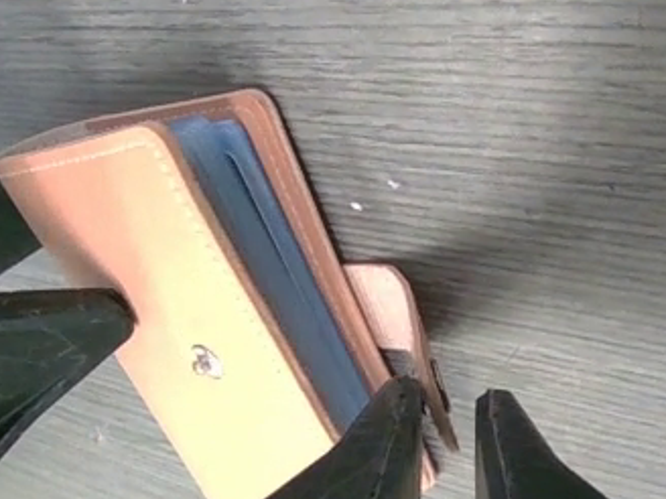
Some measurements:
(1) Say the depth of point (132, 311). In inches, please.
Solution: 7.8 in
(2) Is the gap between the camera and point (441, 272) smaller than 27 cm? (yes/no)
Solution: yes
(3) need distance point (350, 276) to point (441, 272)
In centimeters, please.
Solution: 2.1 cm
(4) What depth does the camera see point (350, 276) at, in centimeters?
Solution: 18.7 cm
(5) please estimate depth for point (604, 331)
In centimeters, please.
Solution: 15.9 cm
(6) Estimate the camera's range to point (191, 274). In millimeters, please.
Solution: 177 mm
